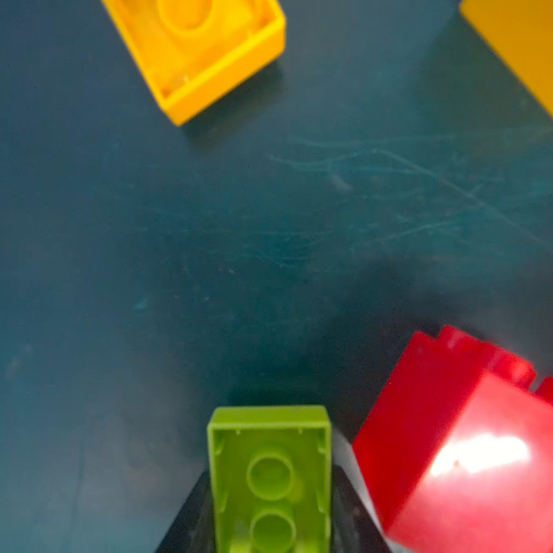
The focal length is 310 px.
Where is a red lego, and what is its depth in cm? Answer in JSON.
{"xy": [486, 463], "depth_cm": 6.2}
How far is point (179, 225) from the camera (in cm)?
8.8
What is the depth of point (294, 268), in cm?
8.8
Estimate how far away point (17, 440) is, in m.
0.101
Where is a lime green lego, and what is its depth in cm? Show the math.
Location: (268, 444)
Edges: (211, 479), (330, 479)
Size in pixels = 330 − 211 = 119 px
Physical size ≈ 3.1 cm
Depth = focal length × physical size ÷ size in pixels = 310 × 3.1 ÷ 119 = 8.1 cm
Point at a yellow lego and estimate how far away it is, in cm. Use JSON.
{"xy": [201, 44], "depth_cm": 6.9}
